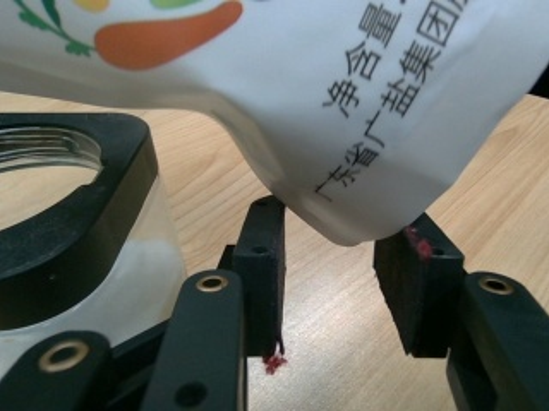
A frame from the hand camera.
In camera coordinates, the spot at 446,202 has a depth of 21 cm.
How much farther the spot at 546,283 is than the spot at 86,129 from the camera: 5 cm.
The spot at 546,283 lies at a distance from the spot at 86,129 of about 20 cm.
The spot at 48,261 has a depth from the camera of 7 cm.
